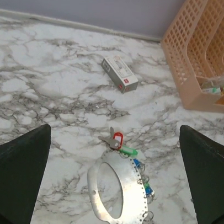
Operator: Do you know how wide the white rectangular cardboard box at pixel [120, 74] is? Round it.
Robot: 6 centimetres
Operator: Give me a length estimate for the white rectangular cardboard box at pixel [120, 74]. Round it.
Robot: 12 centimetres
